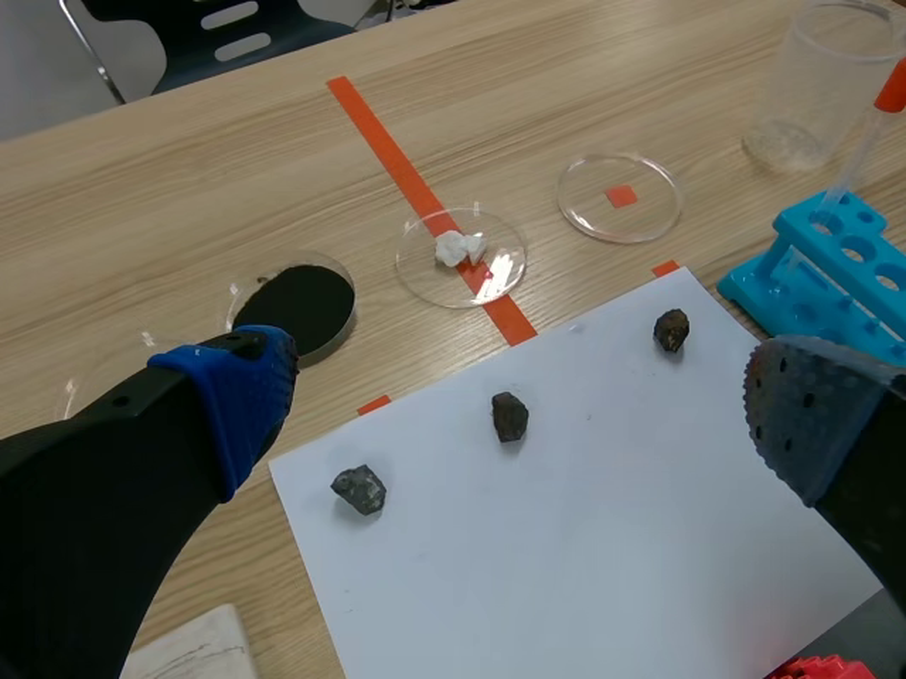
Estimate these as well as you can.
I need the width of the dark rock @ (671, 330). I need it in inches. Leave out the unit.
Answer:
0.8
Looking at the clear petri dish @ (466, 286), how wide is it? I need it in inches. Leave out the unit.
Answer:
3.6
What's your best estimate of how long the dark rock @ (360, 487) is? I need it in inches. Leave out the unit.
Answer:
1.1
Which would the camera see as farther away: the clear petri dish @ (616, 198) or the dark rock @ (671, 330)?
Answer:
clear petri dish
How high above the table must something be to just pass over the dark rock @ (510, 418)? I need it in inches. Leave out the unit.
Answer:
0.8
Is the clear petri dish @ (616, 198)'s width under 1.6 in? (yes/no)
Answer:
No.
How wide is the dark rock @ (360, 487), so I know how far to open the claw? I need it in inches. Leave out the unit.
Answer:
0.8
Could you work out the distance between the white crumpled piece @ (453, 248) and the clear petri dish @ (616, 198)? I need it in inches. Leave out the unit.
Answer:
5.3
